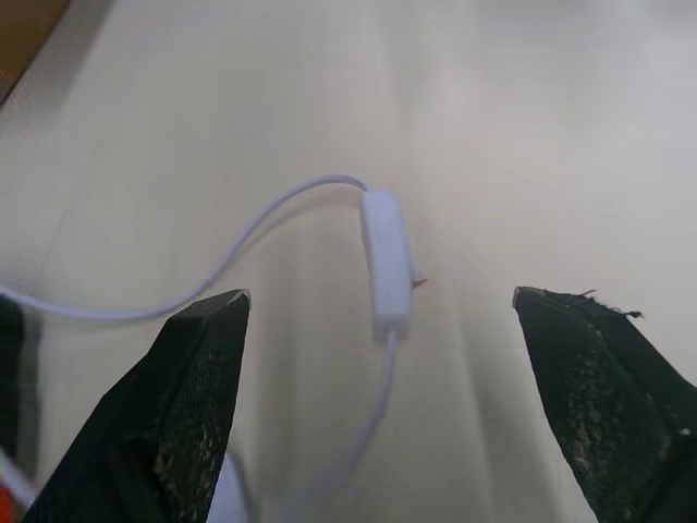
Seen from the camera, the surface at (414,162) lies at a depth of 20.7 centimeters.
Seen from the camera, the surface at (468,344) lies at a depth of 15.7 centimeters.
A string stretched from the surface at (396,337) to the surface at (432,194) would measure 6.9 centimeters.
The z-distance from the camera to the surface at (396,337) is 16.6 centimeters.
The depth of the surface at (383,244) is 18.1 centimeters.
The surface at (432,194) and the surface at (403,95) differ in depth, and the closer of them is the surface at (432,194).
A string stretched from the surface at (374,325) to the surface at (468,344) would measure 3.7 centimeters.
